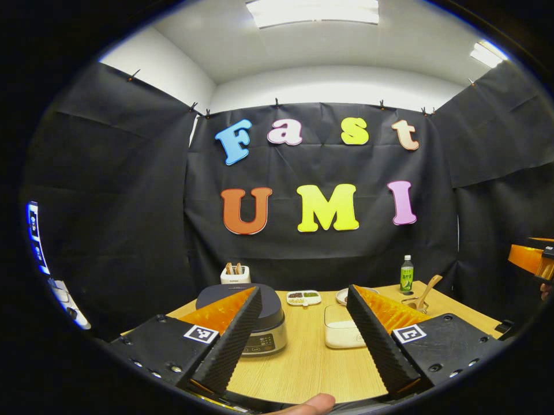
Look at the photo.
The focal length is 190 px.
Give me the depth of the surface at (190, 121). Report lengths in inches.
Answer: Looks like 42.9 inches.
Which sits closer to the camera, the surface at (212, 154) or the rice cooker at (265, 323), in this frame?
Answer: The rice cooker at (265, 323) is in front.
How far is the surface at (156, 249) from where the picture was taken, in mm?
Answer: 861 millimeters from the camera.
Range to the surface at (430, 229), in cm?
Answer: Close to 81.2 centimeters.
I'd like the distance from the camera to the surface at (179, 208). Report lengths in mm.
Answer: The depth is 1031 millimeters.
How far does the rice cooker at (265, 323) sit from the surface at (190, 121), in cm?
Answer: ~138.4 centimeters
